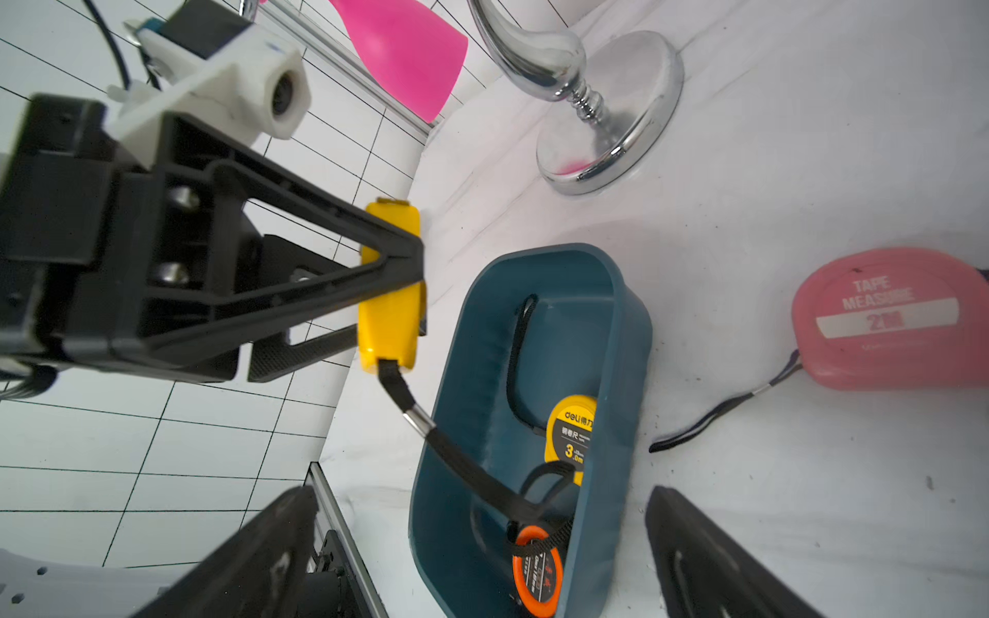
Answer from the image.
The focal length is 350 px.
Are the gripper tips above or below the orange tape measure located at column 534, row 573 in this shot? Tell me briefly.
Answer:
In the shot, the gripper tips are above the orange tape measure located at column 534, row 573.
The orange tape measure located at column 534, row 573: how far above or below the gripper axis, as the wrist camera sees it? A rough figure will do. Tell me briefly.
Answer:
15 cm down in the tool frame.
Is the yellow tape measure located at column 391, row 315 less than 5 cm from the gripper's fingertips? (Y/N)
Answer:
N
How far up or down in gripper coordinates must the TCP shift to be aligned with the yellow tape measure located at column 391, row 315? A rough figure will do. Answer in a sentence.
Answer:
The TCP, moving up or down in gripper coordinates to center on the yellow tape measure located at column 391, row 315, needs to go 3 cm up.
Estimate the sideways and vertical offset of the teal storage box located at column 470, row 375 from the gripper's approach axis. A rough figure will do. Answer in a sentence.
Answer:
To center the teal storage box located at column 470, row 375 on the tool axis, the gripper moves 1 cm to the left and 11 cm down.
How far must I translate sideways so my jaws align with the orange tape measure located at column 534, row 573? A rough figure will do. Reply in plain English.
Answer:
Roughly 3 cm to the right for the orange tape measure located at column 534, row 573.
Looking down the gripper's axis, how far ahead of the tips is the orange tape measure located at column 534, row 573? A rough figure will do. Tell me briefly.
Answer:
6 cm along the approach axis.
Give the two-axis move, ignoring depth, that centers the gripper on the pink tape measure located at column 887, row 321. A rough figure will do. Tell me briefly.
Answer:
Roughly 17 cm to the right and 2 cm up.
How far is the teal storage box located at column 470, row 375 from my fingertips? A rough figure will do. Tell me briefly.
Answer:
23 cm from the fingertips.
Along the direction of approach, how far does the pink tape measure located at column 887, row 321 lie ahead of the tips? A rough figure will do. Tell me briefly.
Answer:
7 cm or so.
